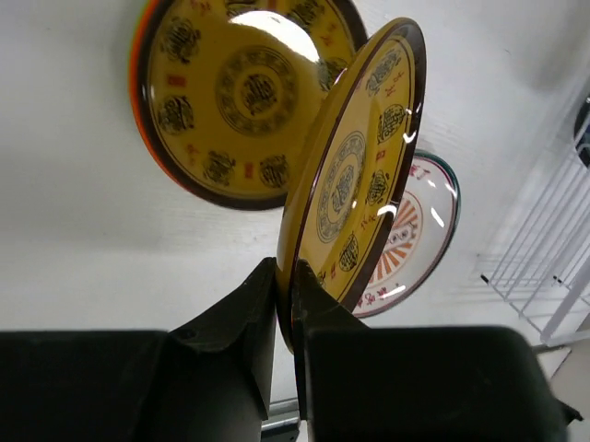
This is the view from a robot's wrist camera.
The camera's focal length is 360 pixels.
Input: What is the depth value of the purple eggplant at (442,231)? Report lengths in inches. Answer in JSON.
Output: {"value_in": null}
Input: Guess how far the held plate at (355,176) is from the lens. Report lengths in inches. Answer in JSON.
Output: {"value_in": 7.4}
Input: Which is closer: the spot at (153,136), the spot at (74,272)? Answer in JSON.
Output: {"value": "spot at (153,136)"}
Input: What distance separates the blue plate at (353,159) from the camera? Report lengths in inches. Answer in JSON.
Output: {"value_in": null}
